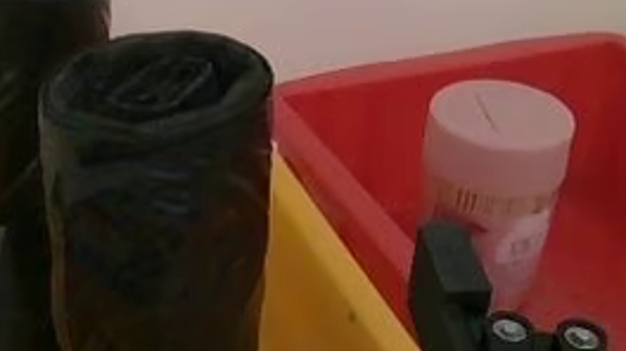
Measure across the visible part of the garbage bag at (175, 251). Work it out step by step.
Actual span: about 4.3 cm
Edge pixels: (53, 251), (264, 251)
Span in pixels = 264 - 53 = 211 px
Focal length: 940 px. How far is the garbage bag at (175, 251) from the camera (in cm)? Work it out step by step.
Depth = focal length * actual span / span in pixels = 940 * 4.3 / 211 = 19.2 cm
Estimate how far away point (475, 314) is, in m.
0.160
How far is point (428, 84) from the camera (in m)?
0.430
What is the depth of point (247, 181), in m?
0.181
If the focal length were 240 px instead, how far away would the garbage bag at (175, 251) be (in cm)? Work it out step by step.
Depth = focal length * actual span / span in pixels = 240 * 4.3 / 211 = 4.9 cm
